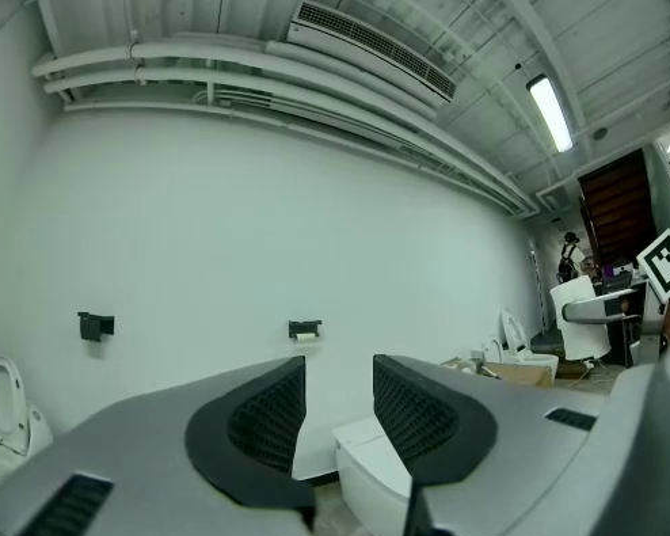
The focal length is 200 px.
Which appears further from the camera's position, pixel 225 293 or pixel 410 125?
pixel 410 125

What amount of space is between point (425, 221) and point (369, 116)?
108.9 centimetres

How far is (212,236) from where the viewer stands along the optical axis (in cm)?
112.2

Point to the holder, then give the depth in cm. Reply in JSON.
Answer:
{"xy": [305, 330], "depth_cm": 122.9}

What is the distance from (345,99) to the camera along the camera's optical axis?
1.282 m

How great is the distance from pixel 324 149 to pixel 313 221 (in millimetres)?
676

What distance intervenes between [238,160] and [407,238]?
1.480 m

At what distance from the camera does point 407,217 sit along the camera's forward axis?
1.769 meters

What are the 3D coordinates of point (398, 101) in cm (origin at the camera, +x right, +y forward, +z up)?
(49.1, 128.4, 131.1)

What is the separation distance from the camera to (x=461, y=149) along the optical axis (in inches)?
62.88

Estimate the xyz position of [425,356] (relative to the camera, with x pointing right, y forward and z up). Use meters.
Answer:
(0.759, 1.586, -0.757)

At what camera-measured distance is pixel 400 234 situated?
1.699 meters

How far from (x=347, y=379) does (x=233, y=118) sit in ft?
6.867

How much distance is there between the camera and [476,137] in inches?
73.87

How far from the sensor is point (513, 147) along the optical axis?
6.187 ft

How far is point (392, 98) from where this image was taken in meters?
1.264

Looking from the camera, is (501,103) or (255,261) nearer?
(255,261)
